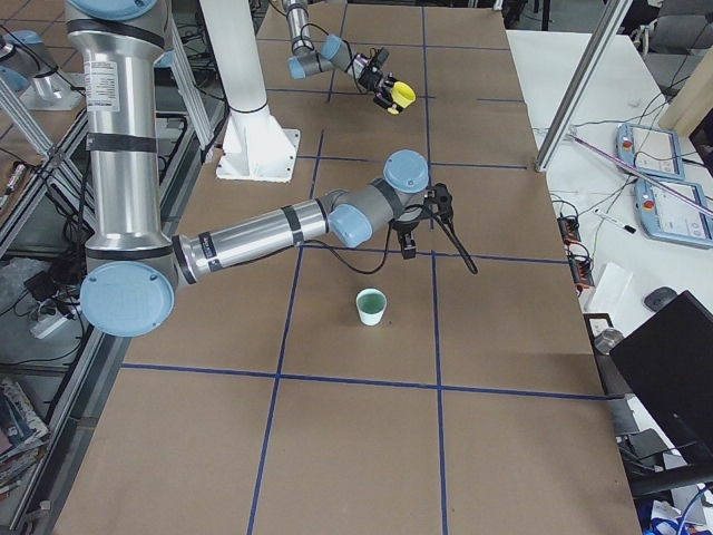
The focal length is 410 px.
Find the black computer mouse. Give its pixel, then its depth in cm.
(656, 298), 123.2 cm
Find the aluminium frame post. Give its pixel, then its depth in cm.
(613, 19), 101.5 cm
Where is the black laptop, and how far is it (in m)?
(667, 365), 0.830 m
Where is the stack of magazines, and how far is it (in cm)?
(23, 435), 151.8 cm
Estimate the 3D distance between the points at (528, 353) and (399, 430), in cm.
39.2
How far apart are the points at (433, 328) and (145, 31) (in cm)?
88.1
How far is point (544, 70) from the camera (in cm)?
201.0
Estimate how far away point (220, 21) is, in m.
1.051
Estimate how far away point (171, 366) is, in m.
1.037
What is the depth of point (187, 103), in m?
1.294
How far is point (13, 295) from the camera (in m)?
1.965
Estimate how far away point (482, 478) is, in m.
0.893
